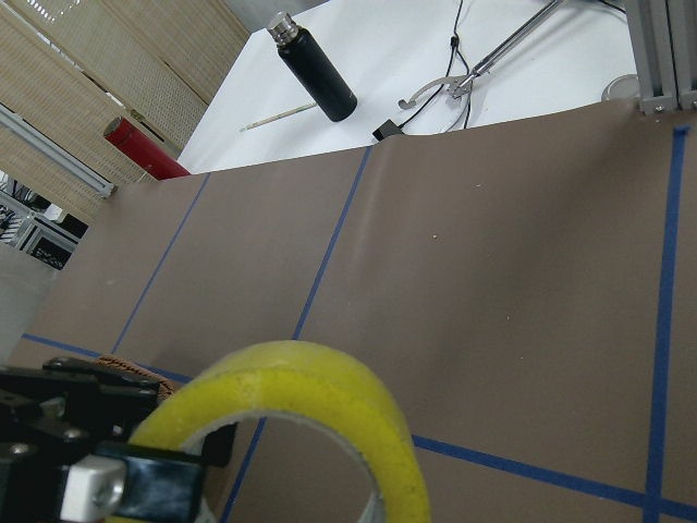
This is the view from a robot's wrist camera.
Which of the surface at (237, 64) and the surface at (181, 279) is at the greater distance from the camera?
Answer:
The surface at (237, 64).
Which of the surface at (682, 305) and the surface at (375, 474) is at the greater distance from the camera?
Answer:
The surface at (682, 305).
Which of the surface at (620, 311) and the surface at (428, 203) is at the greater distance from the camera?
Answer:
The surface at (428, 203).
